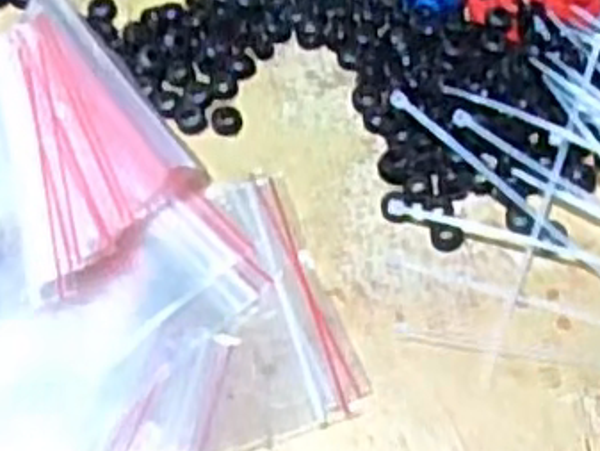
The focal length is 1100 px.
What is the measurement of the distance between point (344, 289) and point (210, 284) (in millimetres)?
39

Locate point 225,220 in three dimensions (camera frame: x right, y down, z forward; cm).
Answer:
(-2.2, -0.2, 33.6)

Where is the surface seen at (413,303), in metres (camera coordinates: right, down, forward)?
(0.033, 0.023, 0.321)

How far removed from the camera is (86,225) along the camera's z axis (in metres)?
0.317

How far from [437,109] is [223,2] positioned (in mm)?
83

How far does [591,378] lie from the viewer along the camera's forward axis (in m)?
0.306

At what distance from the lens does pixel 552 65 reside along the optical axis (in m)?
0.335

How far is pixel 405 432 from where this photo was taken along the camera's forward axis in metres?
0.303

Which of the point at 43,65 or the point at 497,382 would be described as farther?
the point at 43,65

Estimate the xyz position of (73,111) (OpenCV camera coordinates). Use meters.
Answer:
(-0.068, -0.035, 0.336)

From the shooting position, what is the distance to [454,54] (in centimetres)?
34.8

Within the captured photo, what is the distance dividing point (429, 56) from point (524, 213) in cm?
6.2

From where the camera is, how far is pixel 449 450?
0.982ft

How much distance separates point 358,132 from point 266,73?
0.038m

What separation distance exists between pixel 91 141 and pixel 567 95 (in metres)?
0.145

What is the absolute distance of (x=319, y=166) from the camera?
346 mm

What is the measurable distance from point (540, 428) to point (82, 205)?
143mm

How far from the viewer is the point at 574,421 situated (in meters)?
0.301

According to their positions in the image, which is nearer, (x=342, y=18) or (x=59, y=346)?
(x=59, y=346)

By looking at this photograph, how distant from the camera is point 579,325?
314 mm
